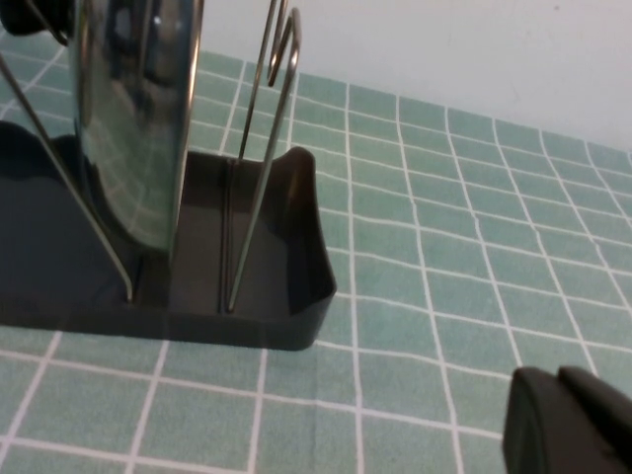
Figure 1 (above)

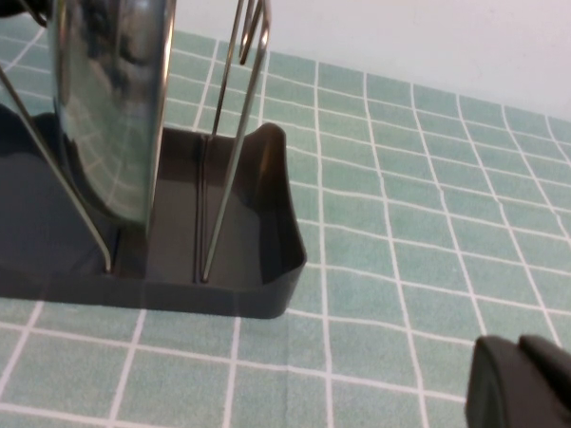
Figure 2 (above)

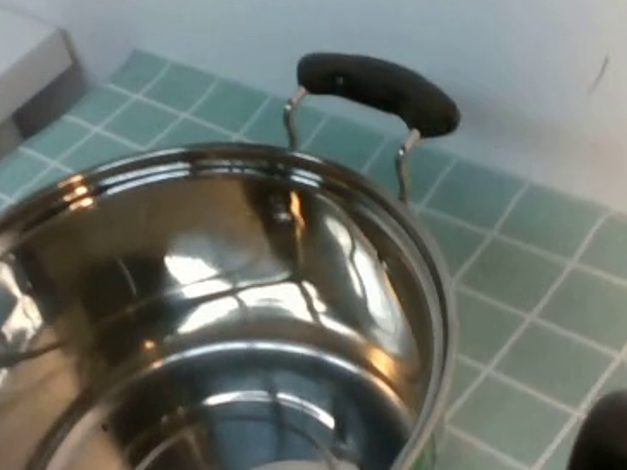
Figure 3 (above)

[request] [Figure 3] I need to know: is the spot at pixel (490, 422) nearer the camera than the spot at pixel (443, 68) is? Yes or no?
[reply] Yes
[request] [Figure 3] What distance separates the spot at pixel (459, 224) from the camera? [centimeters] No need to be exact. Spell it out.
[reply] Fifty-six centimetres
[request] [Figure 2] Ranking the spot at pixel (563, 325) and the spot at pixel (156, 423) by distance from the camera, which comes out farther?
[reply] The spot at pixel (563, 325)
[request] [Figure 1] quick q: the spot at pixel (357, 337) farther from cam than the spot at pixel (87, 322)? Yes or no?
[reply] Yes
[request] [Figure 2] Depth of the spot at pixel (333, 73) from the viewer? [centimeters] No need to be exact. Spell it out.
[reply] Seventy-three centimetres
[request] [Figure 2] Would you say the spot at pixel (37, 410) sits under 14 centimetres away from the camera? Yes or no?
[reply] No
